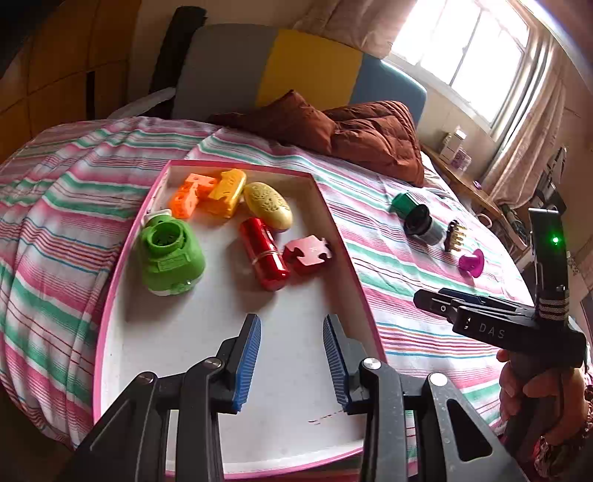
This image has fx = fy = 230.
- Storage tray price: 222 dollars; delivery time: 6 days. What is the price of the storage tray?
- The storage tray costs 222 dollars.
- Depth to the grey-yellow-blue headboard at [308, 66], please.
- ~68.6 cm
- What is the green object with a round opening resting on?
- It is resting on the white tray with the pink rim.
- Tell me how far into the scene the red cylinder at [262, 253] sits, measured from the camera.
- ~18.2 cm
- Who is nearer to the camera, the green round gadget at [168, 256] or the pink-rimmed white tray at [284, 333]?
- the green round gadget
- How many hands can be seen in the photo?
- Just one.
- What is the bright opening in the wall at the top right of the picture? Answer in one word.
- Window
